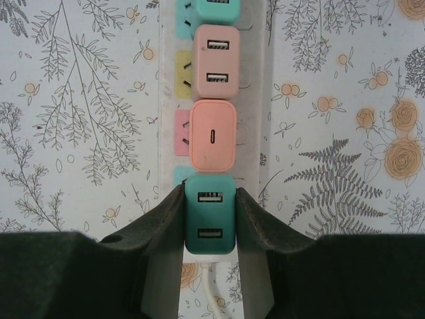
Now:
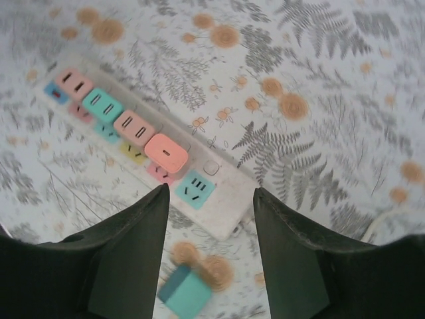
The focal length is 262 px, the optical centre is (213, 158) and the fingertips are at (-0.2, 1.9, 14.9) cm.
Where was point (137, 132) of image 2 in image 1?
[213, 72]
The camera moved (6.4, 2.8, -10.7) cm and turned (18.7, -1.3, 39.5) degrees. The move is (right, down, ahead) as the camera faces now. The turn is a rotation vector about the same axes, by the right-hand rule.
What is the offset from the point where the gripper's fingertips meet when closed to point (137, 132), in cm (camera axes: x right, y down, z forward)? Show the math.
In image 1: (213, 72)
Lens distortion: small
Corrected for the turn = (213, 72) rotated by (-18.7, 1.3, -39.5) degrees = (194, 171)
Shift in x = 194 - 137 = 57 px
Pixels from centre = 194 - 213 = -19 px
Depth = (focal length × move right - pixels from centre × move ahead) / shift = (262 × 6.4 - (-19) × (-10.7)) / 57 = (1676.8 - 203.3) / 57 = 1473.5 / 57 = 25.9 cm
Right of the camera = (x - centre x) × depth / focal length = (137 - 213) × 25.9 / 262 = -7.5 cm
Down from the camera = (y - centre y) × depth / focal length = (132 - 158) × 25.9 / 262 = -2.6 cm
Offset = (right, down, depth) - fingertips = (-7.5, -2.6, 25.9) - (-0.2, 1.9, 14.9) = (-7.3, -4.5, 11.0) cm
Between the fingers? no
